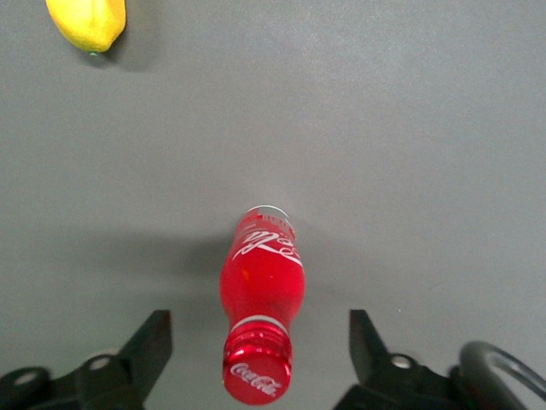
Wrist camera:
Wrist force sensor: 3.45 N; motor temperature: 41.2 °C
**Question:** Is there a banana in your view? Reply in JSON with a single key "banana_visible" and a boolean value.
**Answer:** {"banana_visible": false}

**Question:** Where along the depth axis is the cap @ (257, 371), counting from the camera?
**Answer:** approx. 11 cm

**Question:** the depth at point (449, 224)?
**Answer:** approx. 31 cm

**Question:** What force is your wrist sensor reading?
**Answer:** My wrist force sensor reads 3.45 N.

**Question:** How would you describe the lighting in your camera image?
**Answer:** Fairly even, with soft shadows

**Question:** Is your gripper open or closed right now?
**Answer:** My gripper is open, with its two fingers spread apart.

